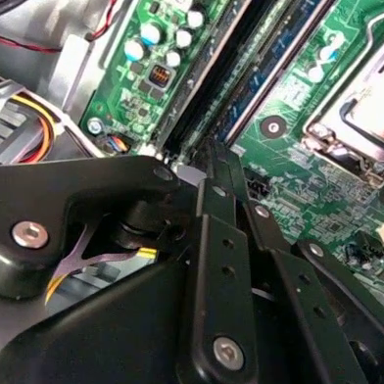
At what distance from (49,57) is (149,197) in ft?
0.371

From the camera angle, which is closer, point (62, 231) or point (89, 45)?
point (62, 231)

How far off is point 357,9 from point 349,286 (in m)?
0.112

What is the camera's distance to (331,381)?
0.069 meters

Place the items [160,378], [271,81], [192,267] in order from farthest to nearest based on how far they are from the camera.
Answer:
1. [271,81]
2. [192,267]
3. [160,378]

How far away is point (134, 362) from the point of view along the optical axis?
6.4cm

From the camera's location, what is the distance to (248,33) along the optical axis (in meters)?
0.160

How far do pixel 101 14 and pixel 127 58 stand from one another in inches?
1.12

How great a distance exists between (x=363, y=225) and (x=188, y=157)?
0.104 meters

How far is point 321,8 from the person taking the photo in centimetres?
15.3

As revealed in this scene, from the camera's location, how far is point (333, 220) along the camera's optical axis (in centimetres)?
21.2

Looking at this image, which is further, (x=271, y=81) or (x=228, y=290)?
(x=271, y=81)

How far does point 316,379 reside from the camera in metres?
0.071

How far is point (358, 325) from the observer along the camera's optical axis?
0.340 ft

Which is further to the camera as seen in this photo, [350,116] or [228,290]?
[350,116]

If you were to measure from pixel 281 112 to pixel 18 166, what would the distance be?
0.414 ft

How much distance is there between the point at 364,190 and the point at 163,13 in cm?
13.1

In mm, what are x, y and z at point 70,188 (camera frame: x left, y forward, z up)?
(29, 92, 1)

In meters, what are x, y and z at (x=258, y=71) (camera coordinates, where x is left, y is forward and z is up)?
(-0.028, 0.166, 0.051)

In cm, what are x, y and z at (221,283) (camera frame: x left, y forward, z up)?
(-0.6, 8.0, -1.9)

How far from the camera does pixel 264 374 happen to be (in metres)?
0.074

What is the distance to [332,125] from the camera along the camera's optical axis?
17.7 cm

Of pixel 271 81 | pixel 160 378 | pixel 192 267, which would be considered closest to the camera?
pixel 160 378
